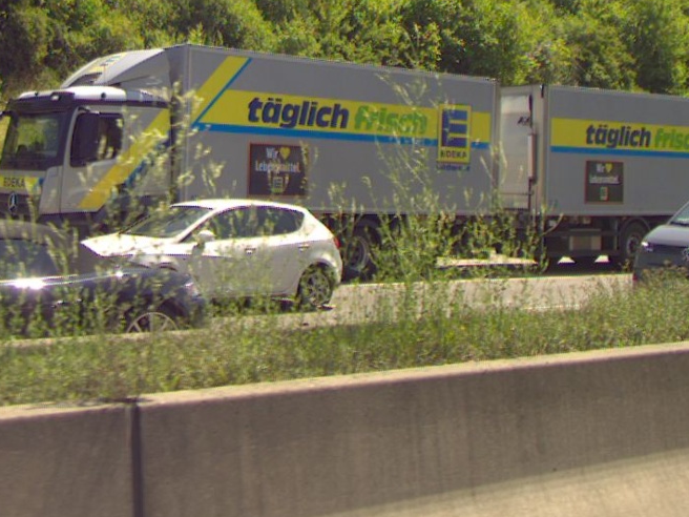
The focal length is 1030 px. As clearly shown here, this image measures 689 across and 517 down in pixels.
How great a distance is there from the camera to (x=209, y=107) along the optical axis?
659 inches

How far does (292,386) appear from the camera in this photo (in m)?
3.62

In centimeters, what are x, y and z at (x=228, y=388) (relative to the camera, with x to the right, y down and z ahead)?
(-38, 41, 342)

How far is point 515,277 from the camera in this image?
20.0 ft

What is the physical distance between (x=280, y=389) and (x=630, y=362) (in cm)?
200

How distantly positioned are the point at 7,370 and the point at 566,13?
55.3 metres

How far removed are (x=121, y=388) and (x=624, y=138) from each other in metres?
22.4

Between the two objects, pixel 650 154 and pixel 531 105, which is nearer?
pixel 531 105

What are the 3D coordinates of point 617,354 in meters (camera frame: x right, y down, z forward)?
(1.13, 0.39, 4.93)

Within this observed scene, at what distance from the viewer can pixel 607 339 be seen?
4930 mm

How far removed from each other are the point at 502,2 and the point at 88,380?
1795 inches

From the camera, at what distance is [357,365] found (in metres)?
4.48

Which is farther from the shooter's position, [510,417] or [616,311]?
[616,311]

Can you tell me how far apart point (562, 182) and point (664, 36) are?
128 feet

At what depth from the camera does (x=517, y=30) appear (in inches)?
1943

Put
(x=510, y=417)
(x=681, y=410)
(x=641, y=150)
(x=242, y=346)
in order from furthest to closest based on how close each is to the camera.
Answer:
1. (x=641, y=150)
2. (x=681, y=410)
3. (x=510, y=417)
4. (x=242, y=346)

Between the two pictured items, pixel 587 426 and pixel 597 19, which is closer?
pixel 587 426

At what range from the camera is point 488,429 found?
14.2 ft

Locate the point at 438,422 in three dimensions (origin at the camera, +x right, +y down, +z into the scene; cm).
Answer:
(32, 59, 410)

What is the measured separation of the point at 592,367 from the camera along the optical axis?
478 centimetres

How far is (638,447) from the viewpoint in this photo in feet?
16.2

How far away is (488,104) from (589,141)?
3.24 m

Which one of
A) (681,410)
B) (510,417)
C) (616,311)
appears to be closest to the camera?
(510,417)
